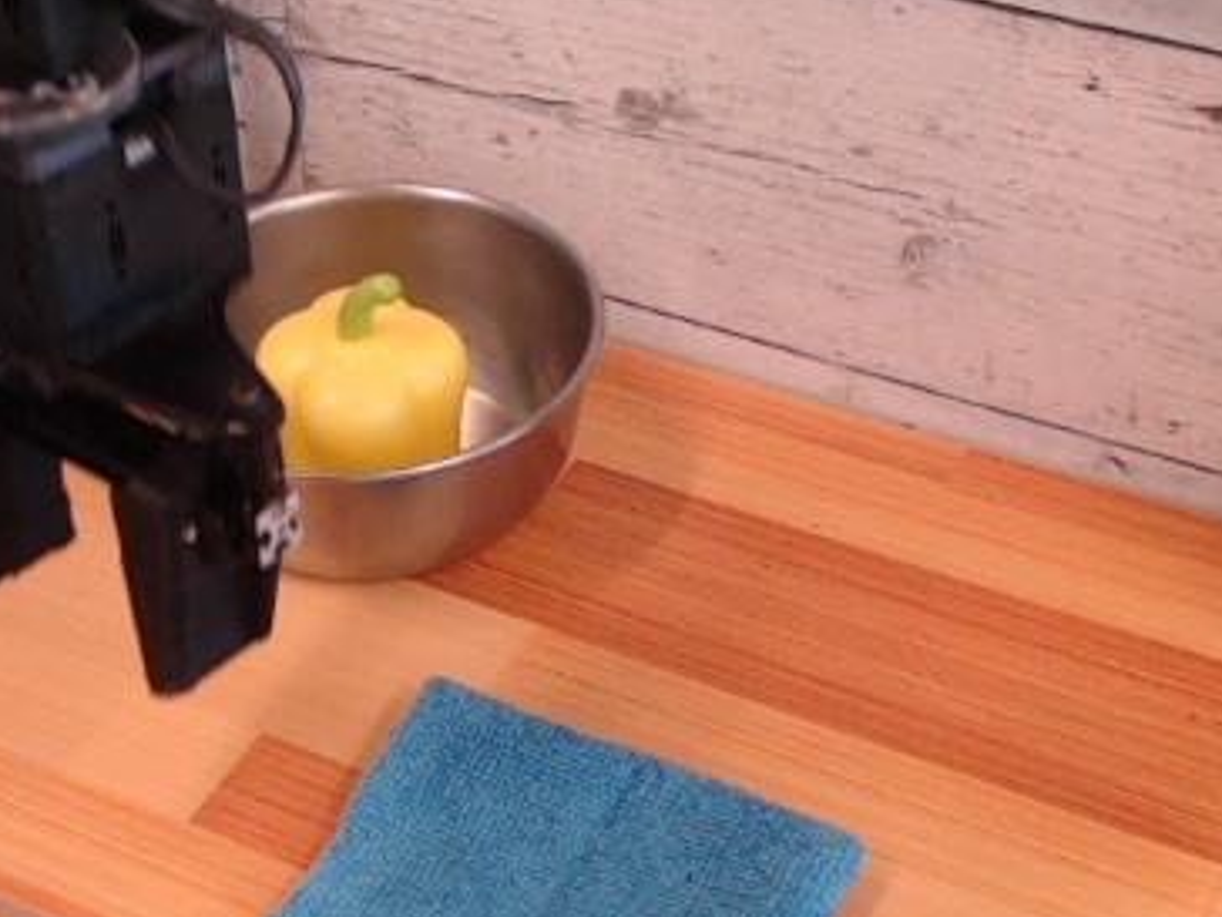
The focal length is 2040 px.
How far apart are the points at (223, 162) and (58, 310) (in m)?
0.041
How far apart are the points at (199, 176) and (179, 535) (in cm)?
6.2
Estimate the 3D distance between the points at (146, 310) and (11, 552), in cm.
7.8
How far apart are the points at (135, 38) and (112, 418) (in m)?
0.066
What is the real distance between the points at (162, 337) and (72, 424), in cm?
2.6
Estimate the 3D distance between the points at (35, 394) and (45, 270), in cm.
4.2
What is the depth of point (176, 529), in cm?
34.4
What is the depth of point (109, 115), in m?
0.321
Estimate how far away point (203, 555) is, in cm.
35.1
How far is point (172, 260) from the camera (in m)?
0.354
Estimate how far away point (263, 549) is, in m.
0.348
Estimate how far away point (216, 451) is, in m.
0.344
